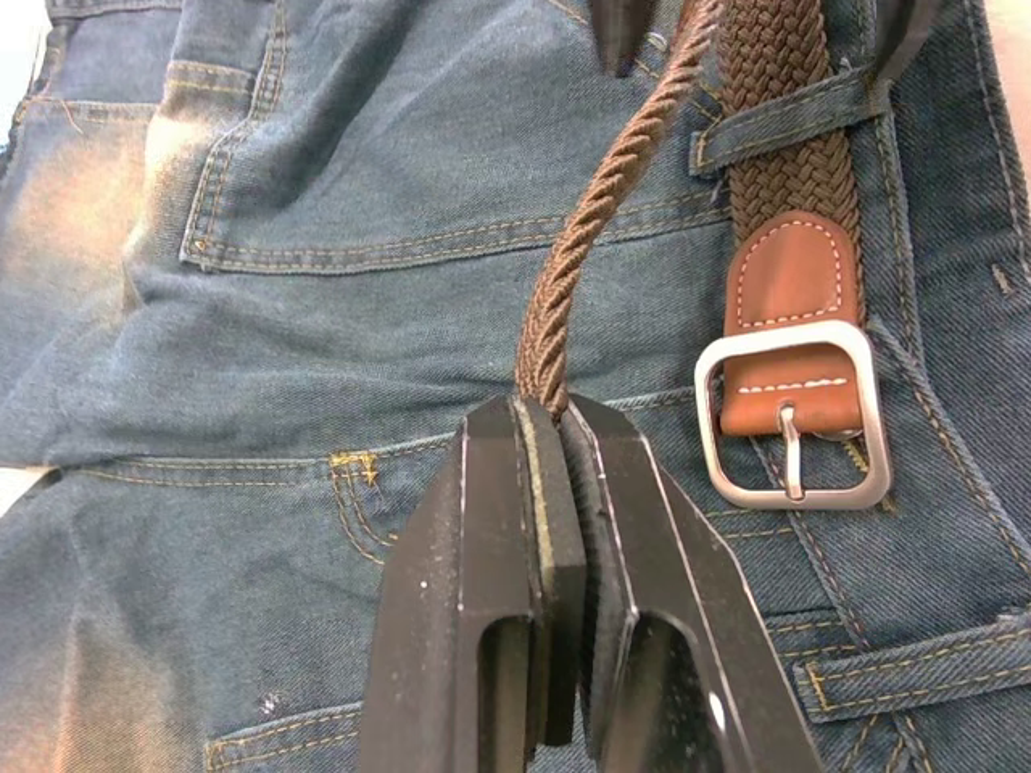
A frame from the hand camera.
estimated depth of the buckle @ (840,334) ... 13.7 cm
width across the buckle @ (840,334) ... 3.9 cm
